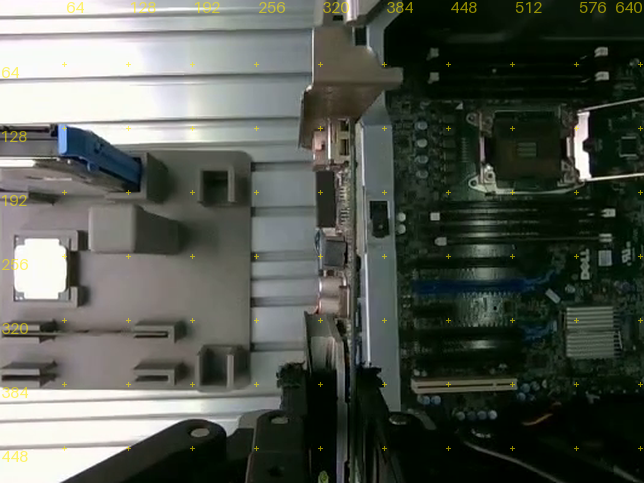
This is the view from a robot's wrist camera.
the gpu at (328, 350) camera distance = 0.15 m
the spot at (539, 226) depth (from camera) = 0.42 m
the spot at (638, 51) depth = 0.43 m
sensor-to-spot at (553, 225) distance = 0.42 m
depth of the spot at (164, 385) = 0.38 m
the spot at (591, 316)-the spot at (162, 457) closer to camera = The spot at (162, 457)
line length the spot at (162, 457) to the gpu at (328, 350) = 0.07 m
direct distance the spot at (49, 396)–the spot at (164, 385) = 0.12 m
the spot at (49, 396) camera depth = 0.41 m
